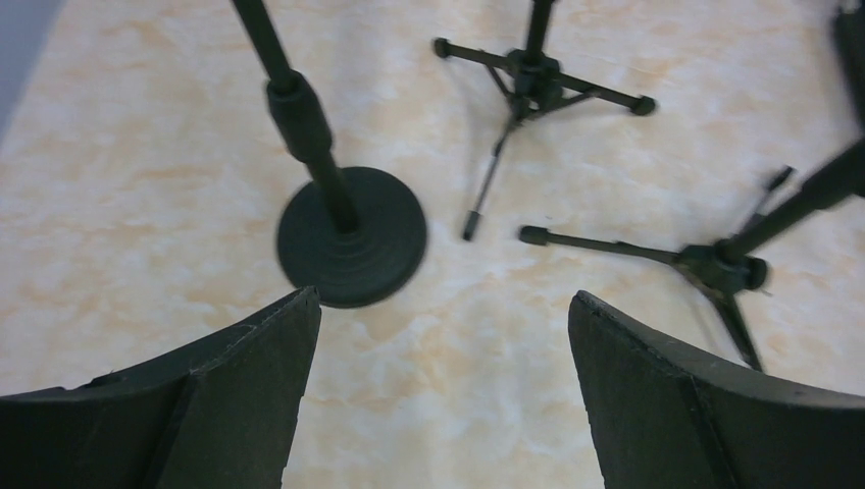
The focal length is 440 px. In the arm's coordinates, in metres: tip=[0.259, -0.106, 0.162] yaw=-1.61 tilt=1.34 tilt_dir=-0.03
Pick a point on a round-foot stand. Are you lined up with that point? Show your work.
Round-foot stand: at (358, 264)
Going straight down, the gripper lands at: (447, 380)
Offset right in the picture ≈ -0.060 m
Offset up in the picture ≈ 0.073 m
Picture right, in the arm's axes = (cos(yaw), sin(yaw)) = (cos(-1.61), sin(-1.61)) = (-0.039, -0.999)
Picture up, in the arm's axes = (-sin(yaw), cos(yaw)) = (0.999, -0.039)
Move = offset right × picture right + offset up × picture up = -0.060 × (-0.039, -0.999) + 0.073 × (0.999, -0.039) = (0.075, 0.057) m
New position = tip + move = (0.259, -0.106) + (0.075, 0.057) = (0.334, -0.049) m
Length of the move = √(0.075² + 0.057²) = 0.094 m
Lined up (within 0.02 m)? 0.094 ≥ 0.02, so no
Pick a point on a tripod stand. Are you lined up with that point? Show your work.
Tripod stand: at (536, 97)
Going straight down, the gripper lands at: (447, 380)
Offset right in the picture ≈ 0.063 m
Offset up in the picture ≈ 0.178 m
Picture right, in the arm's axes = (cos(yaw), sin(yaw)) = (cos(-1.61), sin(-1.61)) = (-0.039, -0.999)
Picture up, in the arm's axes = (-sin(yaw), cos(yaw)) = (0.999, -0.039)
Move = offset right × picture right + offset up × picture up = 0.063 × (-0.039, -0.999) + 0.178 × (0.999, -0.039) = (0.175, -0.070) m
New position = tip + move = (0.259, -0.106) + (0.175, -0.070) = (0.434, -0.176) m
Length of the move = √(0.175² + (-0.070)²) = 0.188 m
Lined up (within 0.02 m)? 0.188 ≥ 0.02, so no
